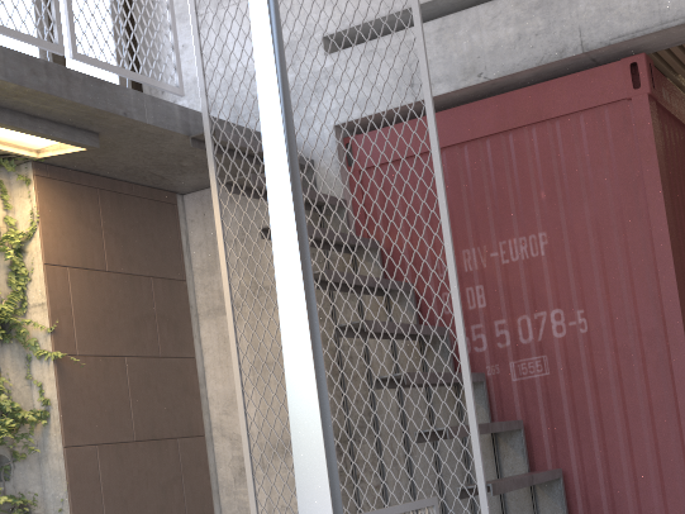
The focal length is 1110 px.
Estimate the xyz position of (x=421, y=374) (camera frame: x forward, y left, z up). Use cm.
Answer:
(532, -38, -57)

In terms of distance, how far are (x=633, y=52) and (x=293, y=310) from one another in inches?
173

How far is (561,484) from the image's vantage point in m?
5.91

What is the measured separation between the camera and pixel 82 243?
6494 millimetres

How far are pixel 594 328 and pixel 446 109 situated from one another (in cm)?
168

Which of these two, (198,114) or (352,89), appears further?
(352,89)

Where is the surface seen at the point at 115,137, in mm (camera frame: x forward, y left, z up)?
(6075, 1195, 624)

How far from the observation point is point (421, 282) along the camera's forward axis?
661 cm

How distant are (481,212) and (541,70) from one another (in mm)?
858

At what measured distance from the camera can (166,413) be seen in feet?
22.3

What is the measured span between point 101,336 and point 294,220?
4320 millimetres

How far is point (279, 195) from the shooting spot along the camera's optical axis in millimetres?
2386

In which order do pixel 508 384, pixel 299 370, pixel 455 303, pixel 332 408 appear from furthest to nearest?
pixel 332 408
pixel 508 384
pixel 455 303
pixel 299 370

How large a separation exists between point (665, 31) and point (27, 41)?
3208 mm

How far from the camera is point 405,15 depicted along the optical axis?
22.3ft

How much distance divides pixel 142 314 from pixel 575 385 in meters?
2.63

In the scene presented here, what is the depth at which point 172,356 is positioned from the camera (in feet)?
22.8

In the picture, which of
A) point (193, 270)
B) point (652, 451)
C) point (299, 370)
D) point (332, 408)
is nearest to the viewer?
point (299, 370)

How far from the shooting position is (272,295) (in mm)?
7002

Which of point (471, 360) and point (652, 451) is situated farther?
point (471, 360)

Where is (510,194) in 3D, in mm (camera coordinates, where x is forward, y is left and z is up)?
(6370, -966, 356)

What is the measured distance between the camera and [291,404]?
232cm
